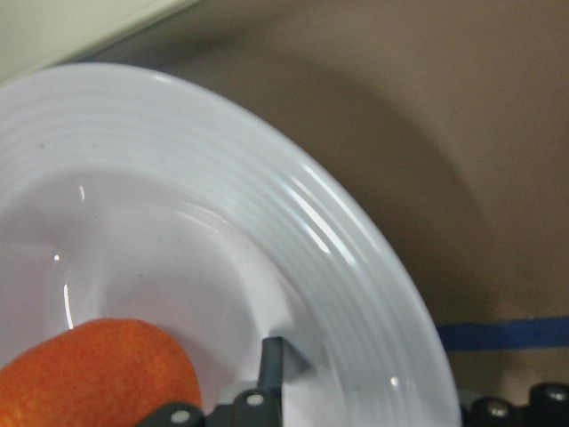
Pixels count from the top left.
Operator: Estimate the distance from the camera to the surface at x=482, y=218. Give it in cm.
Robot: 12 cm.
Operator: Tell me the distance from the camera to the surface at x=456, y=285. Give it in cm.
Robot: 13 cm.
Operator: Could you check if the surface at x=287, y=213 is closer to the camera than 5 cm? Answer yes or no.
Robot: No.
